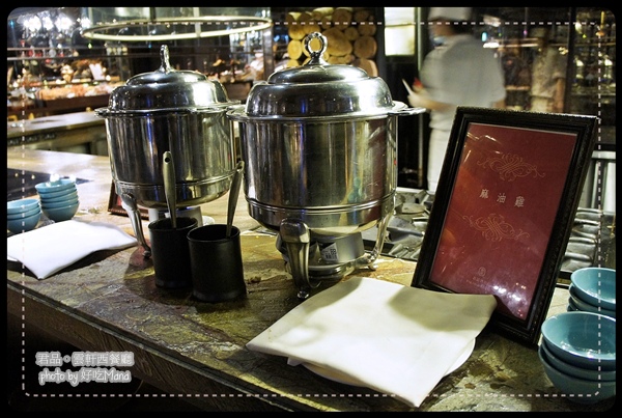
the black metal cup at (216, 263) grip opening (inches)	3.6
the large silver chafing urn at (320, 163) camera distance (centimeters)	141.9
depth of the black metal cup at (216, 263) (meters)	1.471
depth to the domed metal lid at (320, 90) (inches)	54.9
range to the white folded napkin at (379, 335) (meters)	1.290
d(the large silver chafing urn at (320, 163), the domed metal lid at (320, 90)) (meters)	0.124
